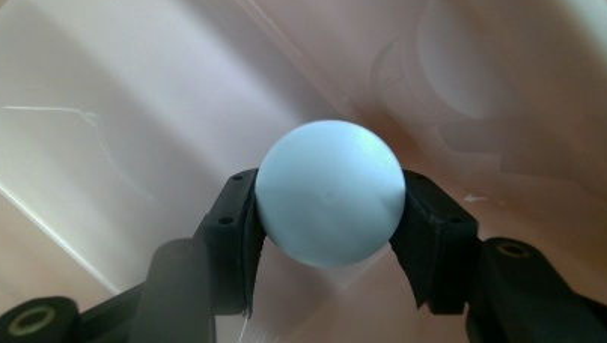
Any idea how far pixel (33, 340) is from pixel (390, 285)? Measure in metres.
I get 0.153 metres.
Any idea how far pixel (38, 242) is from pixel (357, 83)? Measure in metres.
I get 0.171 metres.
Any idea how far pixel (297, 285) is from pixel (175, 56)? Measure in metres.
I get 0.126 metres.
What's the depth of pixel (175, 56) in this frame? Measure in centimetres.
Close to 14.8 centimetres.
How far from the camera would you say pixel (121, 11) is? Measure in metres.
The camera is 0.144 metres from pixel (121, 11).
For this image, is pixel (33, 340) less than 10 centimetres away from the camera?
Yep
